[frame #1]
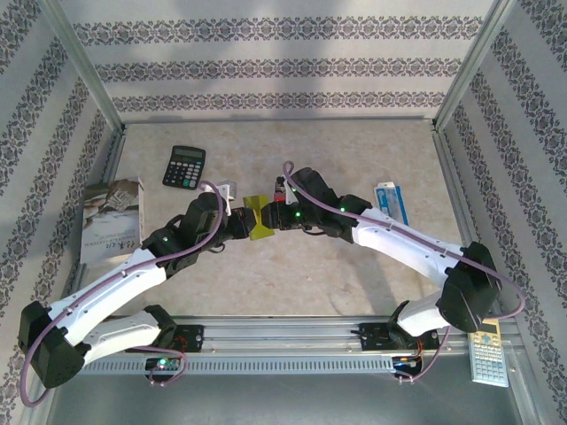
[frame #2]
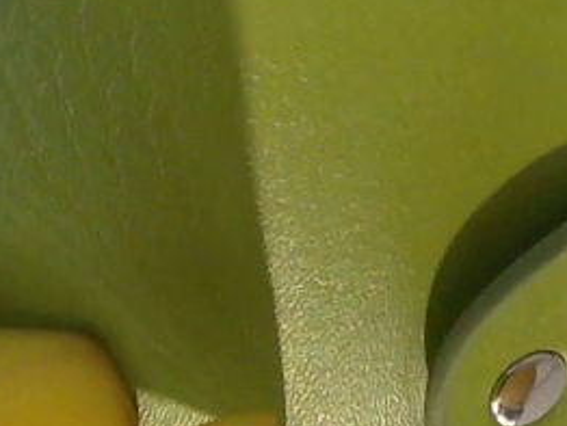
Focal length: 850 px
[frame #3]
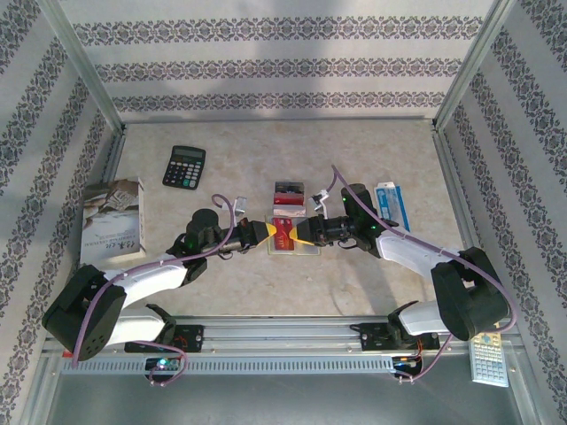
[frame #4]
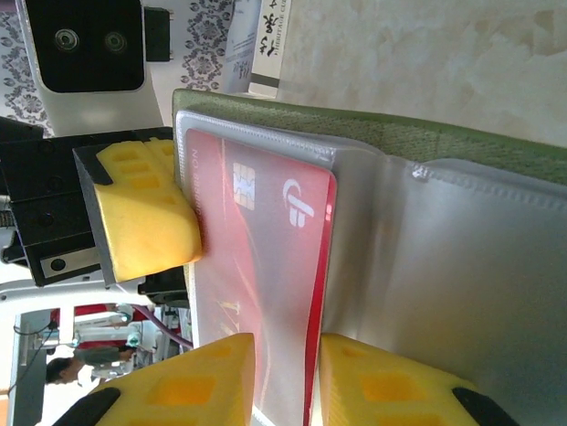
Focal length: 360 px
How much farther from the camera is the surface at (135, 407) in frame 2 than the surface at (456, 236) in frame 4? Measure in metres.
0.034 metres
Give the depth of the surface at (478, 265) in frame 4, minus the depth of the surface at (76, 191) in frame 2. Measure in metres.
-0.023 metres
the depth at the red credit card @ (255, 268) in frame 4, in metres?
About 0.096 metres
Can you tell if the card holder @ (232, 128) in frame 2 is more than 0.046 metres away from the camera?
Yes
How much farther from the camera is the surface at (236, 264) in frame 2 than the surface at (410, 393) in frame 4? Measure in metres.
0.022 metres
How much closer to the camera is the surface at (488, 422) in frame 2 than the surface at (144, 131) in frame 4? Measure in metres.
0.069 metres
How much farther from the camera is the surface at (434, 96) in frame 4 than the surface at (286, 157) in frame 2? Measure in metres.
0.152 metres
